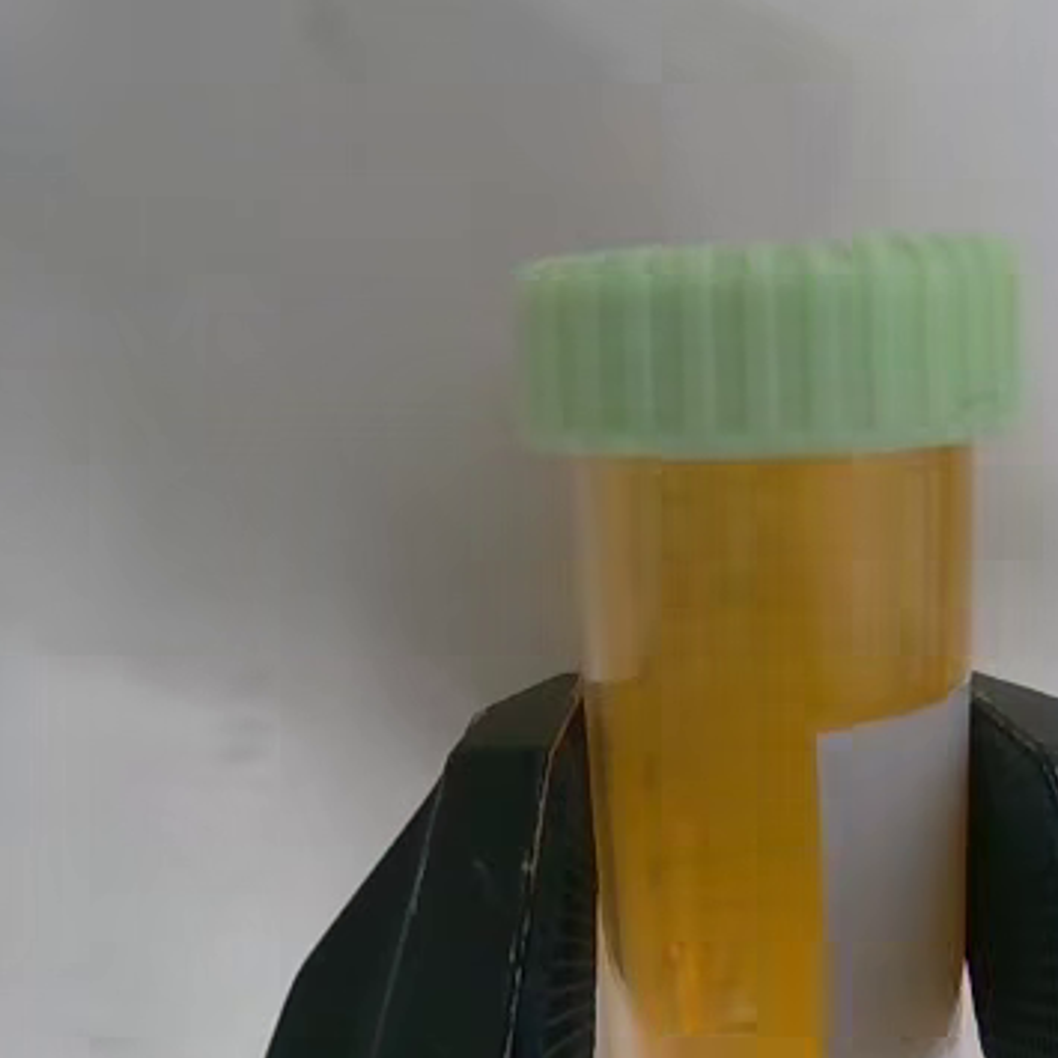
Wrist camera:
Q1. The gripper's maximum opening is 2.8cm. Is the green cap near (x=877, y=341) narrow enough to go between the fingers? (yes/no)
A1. yes

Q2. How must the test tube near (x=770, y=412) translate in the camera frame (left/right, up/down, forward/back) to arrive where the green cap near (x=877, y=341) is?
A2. right by 0.7cm, up by 0.4cm, back by 0.0cm

